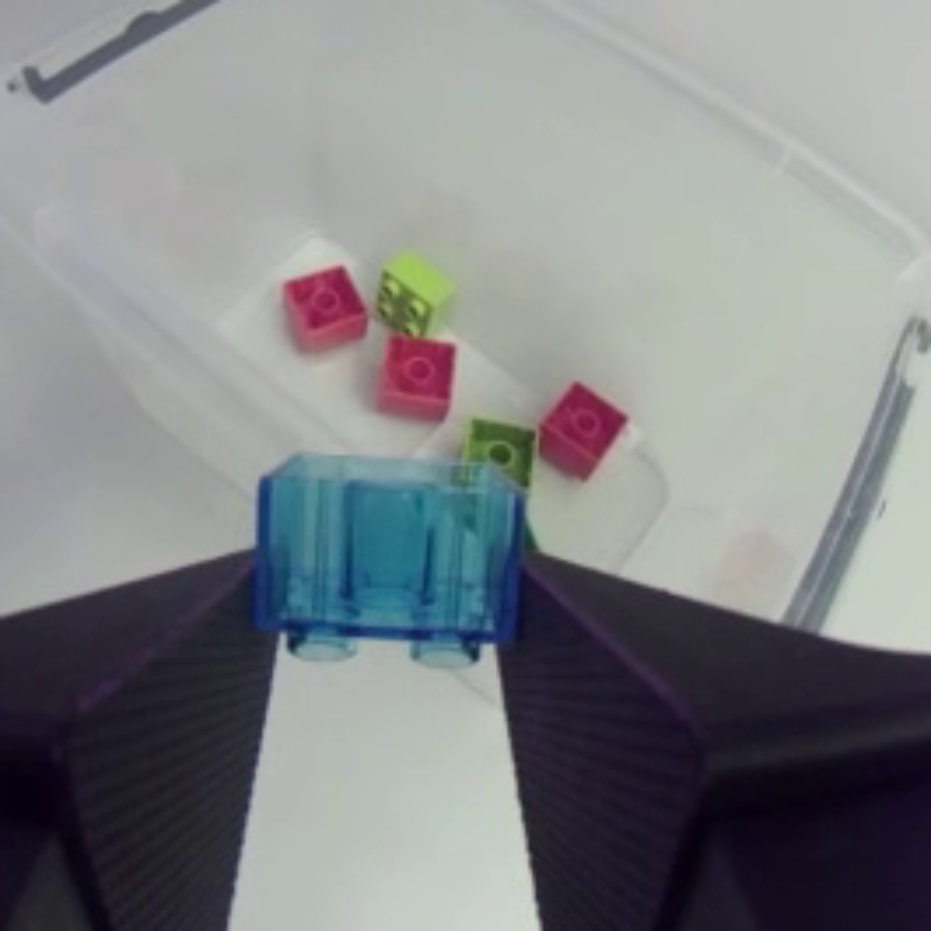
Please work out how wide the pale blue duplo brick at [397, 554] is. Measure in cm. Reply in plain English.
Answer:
Somewhere near 2.2 cm.
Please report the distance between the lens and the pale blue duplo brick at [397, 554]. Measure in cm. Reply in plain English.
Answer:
Maybe 9.4 cm.
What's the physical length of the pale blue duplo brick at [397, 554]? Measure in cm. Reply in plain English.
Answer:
About 3.2 cm.
